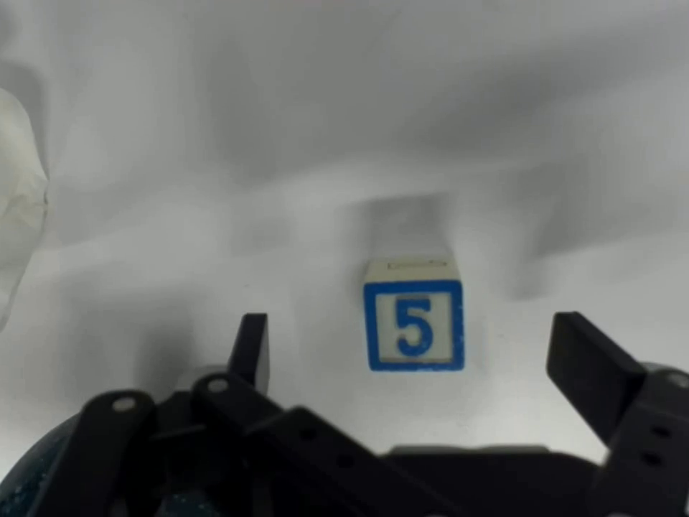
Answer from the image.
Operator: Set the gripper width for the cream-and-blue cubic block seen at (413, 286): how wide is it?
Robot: Approx. 2.9 centimetres.
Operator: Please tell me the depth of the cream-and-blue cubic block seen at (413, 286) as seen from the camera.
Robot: Approx. 15.8 centimetres.
